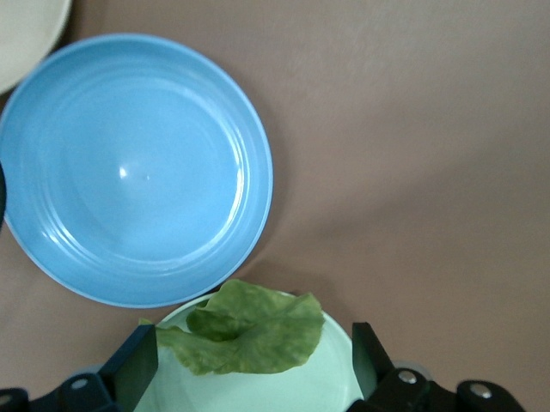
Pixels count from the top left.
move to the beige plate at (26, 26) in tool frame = 16.8 centimeters to the left, 18.0 centimeters up, 9.6 centimeters forward
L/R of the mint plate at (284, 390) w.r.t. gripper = right
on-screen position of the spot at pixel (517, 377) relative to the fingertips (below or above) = below
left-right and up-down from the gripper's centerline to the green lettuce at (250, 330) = 1.0 centimeters to the left, 5.1 centimeters down
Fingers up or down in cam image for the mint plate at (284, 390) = down
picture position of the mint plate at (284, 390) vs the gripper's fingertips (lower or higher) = lower
